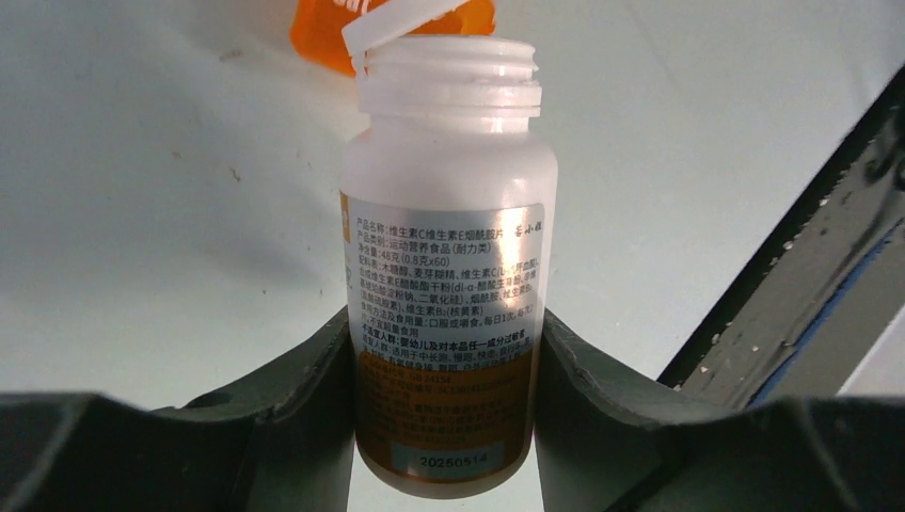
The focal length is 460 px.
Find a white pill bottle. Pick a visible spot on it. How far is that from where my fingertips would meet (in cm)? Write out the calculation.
Where the fingertips would meet: at (450, 315), depth ≈ 14.9 cm
White pill bottle: at (447, 191), depth ≈ 8.5 cm
Ahead = object depth − fingertip depth = 8.5 − 14.9 = -6.4 cm
Right of the fingertips ≈ 0.0 cm
Down from the fingertips ≈ -3.1 cm
Distance = √(ahead² + right² + down²) = √((-6.4)² + 0.0² + (-3.1)²) = 7.1 cm
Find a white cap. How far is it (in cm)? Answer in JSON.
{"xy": [387, 21], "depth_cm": 8.4}
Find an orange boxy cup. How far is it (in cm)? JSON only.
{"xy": [310, 43], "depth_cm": 13.2}
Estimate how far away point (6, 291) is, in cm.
13.9
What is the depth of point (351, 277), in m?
0.102
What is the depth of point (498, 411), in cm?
10.3
